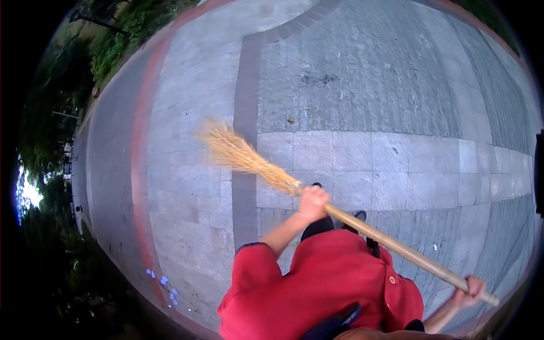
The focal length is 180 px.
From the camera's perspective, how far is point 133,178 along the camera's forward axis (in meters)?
2.228

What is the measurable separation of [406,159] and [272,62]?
1427mm

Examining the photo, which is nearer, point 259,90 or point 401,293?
point 401,293

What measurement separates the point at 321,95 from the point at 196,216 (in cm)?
168.4

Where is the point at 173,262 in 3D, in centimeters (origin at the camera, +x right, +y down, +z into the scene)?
(-152.3, 125.0, 187.3)

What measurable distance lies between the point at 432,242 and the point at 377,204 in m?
0.664

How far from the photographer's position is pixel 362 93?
1.178m

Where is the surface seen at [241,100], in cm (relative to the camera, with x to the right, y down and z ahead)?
(-36.4, -66.2, 146.8)

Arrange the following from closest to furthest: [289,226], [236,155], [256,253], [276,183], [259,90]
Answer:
[256,253] < [289,226] < [276,183] < [236,155] < [259,90]

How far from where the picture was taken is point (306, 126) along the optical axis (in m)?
1.312

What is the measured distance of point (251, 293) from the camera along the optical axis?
18.8cm

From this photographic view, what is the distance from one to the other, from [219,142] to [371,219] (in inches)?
46.05

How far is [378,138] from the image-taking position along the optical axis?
1.162 m

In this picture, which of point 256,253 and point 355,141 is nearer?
point 256,253

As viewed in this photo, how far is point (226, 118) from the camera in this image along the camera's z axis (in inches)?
59.37

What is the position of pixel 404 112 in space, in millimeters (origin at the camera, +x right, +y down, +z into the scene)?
(989, -490, 1079)

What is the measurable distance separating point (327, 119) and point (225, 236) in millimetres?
1426

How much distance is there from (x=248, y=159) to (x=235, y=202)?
2.772 feet

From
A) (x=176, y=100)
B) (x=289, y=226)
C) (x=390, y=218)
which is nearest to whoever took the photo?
(x=289, y=226)

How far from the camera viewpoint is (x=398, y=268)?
42.87 inches

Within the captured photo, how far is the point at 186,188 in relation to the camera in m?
1.713

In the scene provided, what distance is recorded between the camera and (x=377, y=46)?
1128mm
